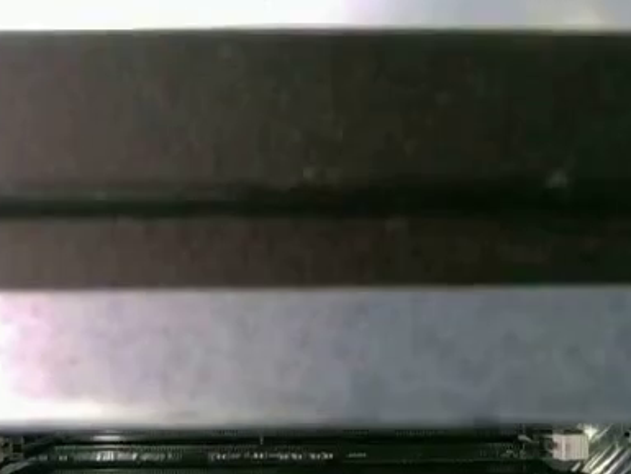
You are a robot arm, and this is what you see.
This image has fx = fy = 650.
Q1. How far off is the spot at (x=43, y=466) from whoever took this picture? Reply in plain English.
A1. Close to 0.174 metres.

Q2. Work out how far the spot at (x=297, y=2) is from the camera's viewpoint. Reply in plain English.
A2. Maybe 0.218 metres.

Q3. Compare the depth of the spot at (x=415, y=458) and the spot at (x=510, y=15). Which is farther? Reply in plain English.
A3. The farther one is the spot at (x=510, y=15).

Q4. More than 0.54 metres between the camera and the spot at (x=300, y=12)? Answer yes or no.
A4. no

Q5. The spot at (x=290, y=18) from the spot at (x=43, y=466), distance? Reply in plain English.
A5. roughly 0.153 metres

